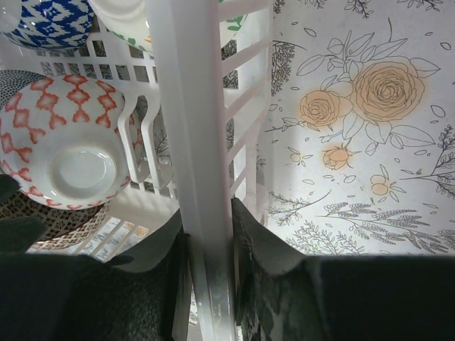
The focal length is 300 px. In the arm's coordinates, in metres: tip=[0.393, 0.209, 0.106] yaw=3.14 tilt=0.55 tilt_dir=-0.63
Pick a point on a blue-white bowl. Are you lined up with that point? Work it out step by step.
Blue-white bowl: pixel (42, 13)
Spot straight below the gripper: (275, 122)
Offset right in the image ≈ -0.162 m
Offset up in the image ≈ 0.076 m
Image right, in the arm's axes = (cos(yaw), sin(yaw)) = (cos(3.14), sin(3.14)) = (-1.000, 0.002)
Image up, in the arm's axes = (-sin(yaw), cos(yaw)) = (-0.002, -1.000)
Move = offset right × image right + offset up × image up = -0.162 × (-1.000, 0.002) + 0.076 × (-0.002, -1.000) = (0.162, -0.076) m
Target = tip + move = (0.393, 0.209) + (0.162, -0.076) = (0.555, 0.133) m
Length of the move = √(0.162² + (-0.076)²) = 0.179 m
Lined up (within 0.02 m)? 0.179 ≥ 0.02, so no
